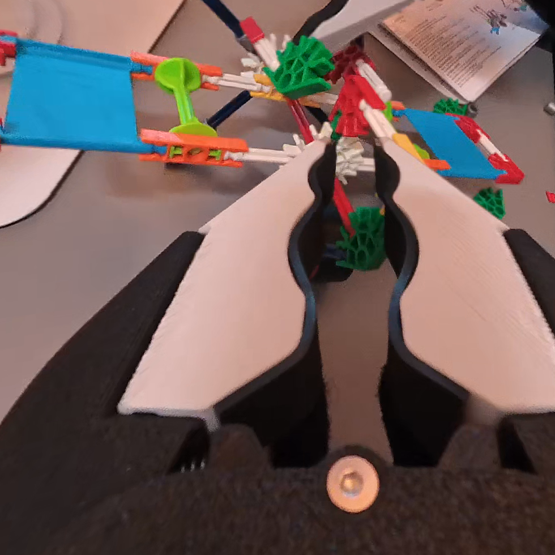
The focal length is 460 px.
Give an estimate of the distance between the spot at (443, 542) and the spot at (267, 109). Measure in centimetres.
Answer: Roughly 27.8 cm.
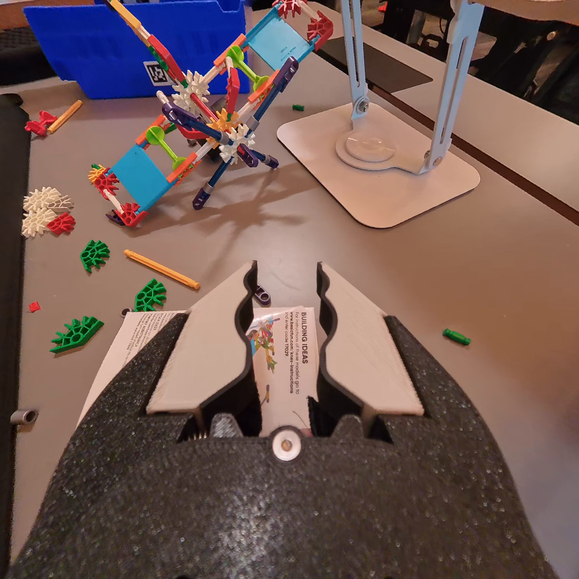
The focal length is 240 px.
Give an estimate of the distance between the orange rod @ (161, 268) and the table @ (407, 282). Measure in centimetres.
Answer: Roughly 22.1 cm.
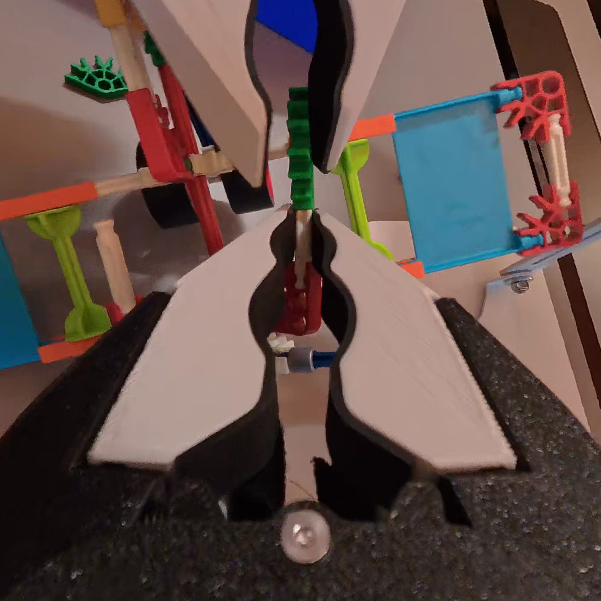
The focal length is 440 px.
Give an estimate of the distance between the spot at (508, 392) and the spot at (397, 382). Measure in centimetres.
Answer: Roughly 1.8 cm.
